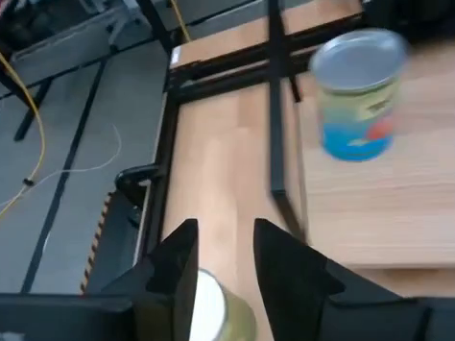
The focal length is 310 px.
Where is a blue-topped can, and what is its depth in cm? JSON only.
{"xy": [358, 61], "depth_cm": 24.7}
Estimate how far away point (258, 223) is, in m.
0.102
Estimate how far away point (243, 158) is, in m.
0.420
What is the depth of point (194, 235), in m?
0.089
